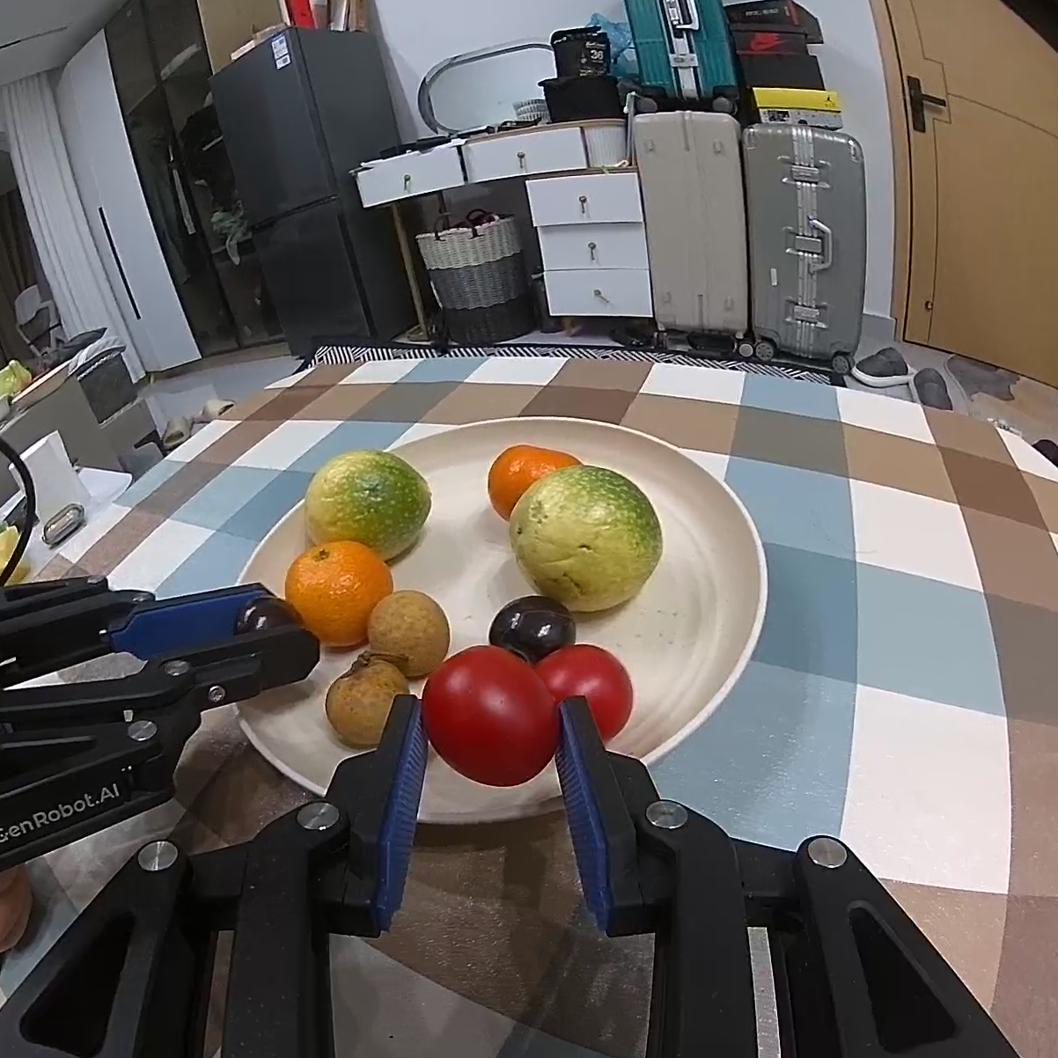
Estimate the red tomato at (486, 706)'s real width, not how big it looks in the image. 3.2 centimeters
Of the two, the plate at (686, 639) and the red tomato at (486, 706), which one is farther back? the plate
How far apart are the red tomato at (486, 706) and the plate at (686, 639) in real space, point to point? 9.1 centimeters
